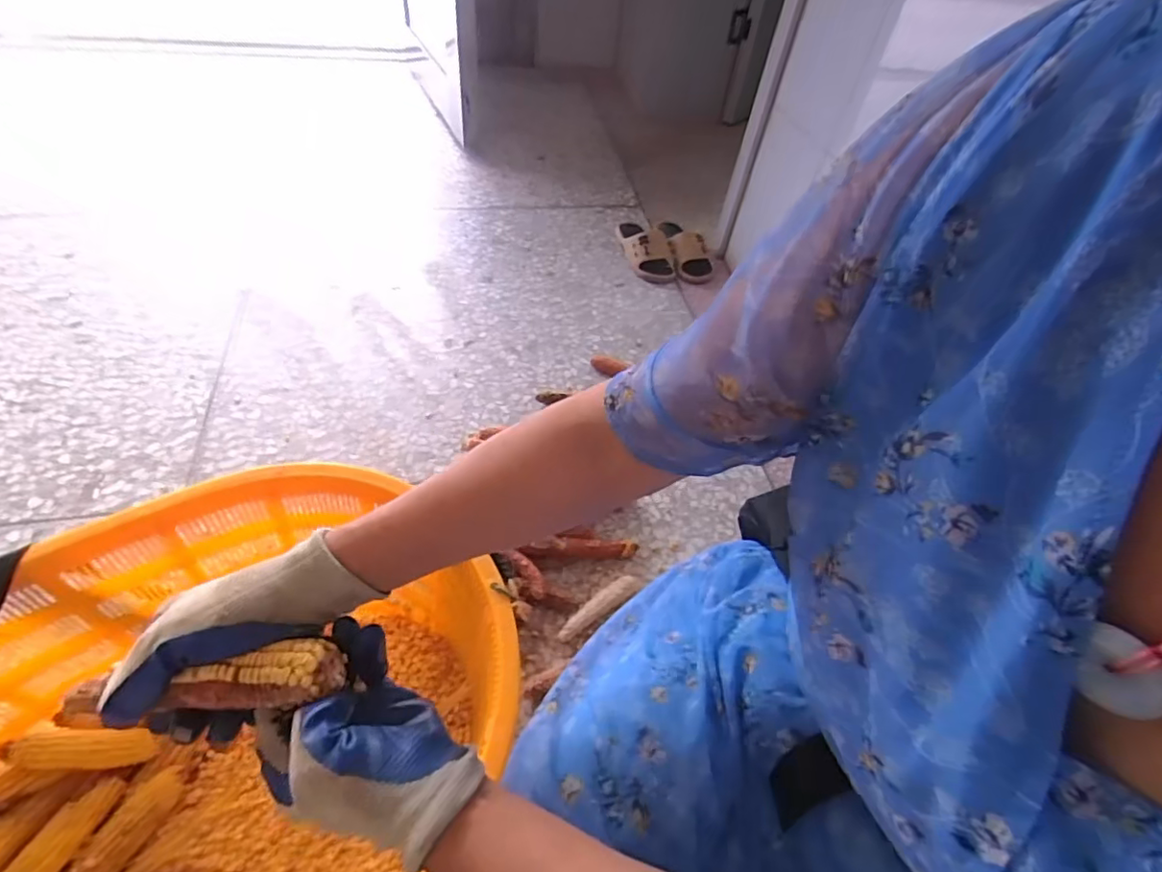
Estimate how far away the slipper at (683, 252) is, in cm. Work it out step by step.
Opposite edges: (674, 222), (700, 284)
True size across the line of sight ≈ 18.4 cm
Size in the image = √((700 − 674)² + (284 − 222)²) = 67 px
Focal length ≈ 580 px
Depth = focal length × true size ÷ size in the image = 580 × 18.4 ÷ 67 = 159.3 cm
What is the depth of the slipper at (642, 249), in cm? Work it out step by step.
Opposite edges: (635, 222), (658, 283)
True size across the line of sight ≈ 18.0 cm
Size in the image = √((658 − 635)² + (283 − 222)²) = 65 px
Depth = focal length × true size ÷ size in the image = 580 × 18.0 ÷ 65 = 160.6 cm
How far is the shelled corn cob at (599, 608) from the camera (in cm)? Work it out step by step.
Opposite edges: (559, 640), (635, 576)
True size across the line of sight ≈ 15.8 cm
Size in the image = √((635 − 559)² + (640 − 576)²) = 99 px
Depth = focal length × true size ÷ size in the image = 580 × 15.8 ÷ 99 = 92.6 cm
